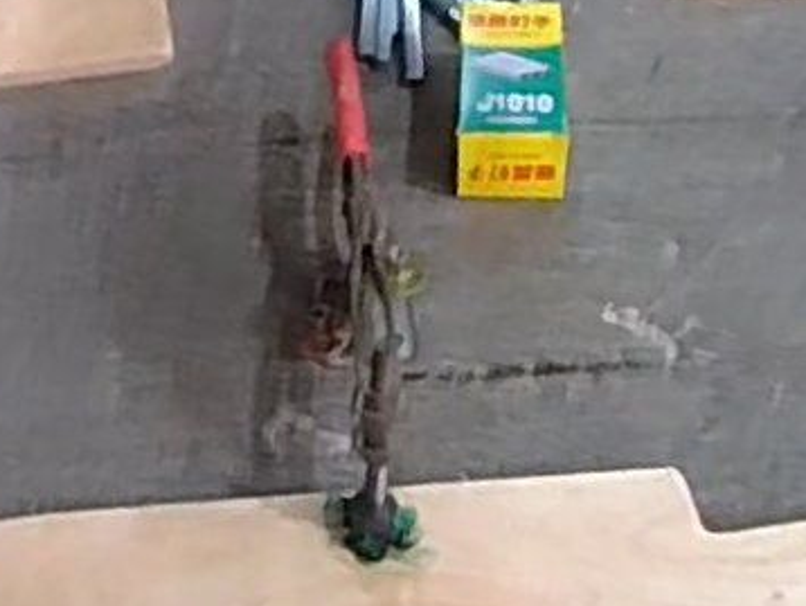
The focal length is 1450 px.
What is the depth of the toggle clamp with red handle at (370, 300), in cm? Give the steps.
Edge pixels: (350, 39), (367, 561)
Actual size ≈ 26.7 cm
Size in the image = √((367 - 350)² + (561 - 39)²) = 522 px
Distance from the camera = focal length · actual size / size in the image = 1450 · 26.7 / 522 = 74.2 cm
